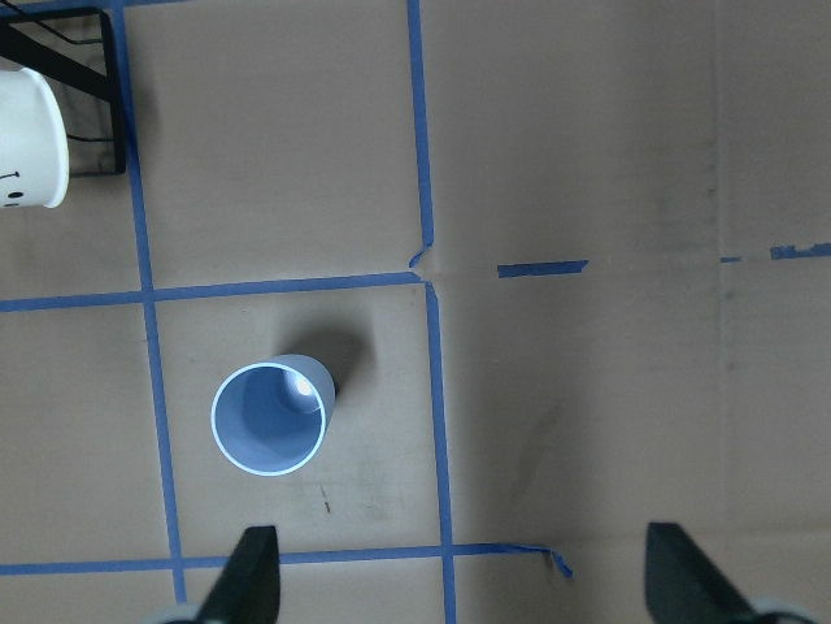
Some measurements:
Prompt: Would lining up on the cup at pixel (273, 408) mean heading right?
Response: no

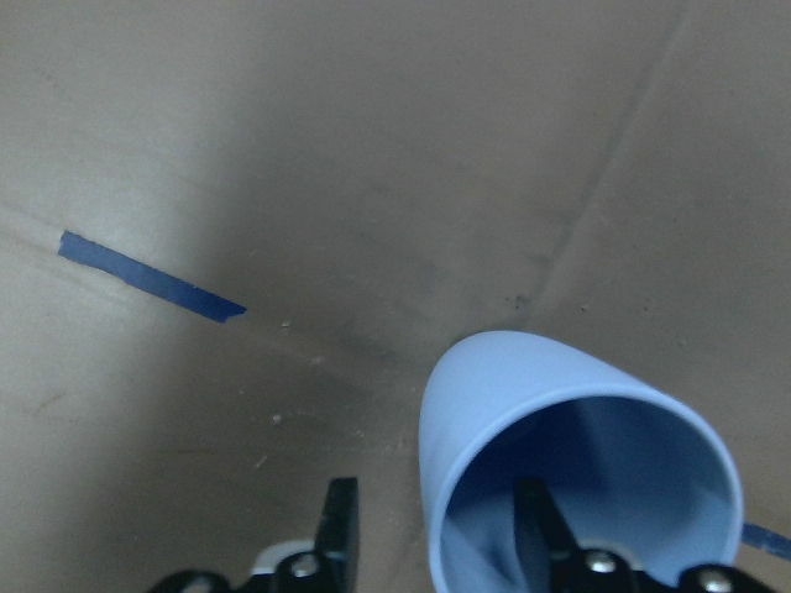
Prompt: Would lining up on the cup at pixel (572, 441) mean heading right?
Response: yes

